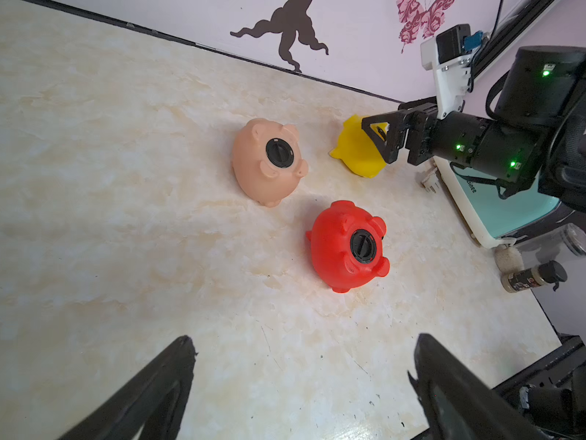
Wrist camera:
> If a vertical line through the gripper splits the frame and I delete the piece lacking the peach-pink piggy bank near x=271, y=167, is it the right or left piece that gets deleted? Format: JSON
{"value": "right"}
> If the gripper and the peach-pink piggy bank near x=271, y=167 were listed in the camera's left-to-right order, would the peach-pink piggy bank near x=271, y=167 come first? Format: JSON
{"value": "yes"}
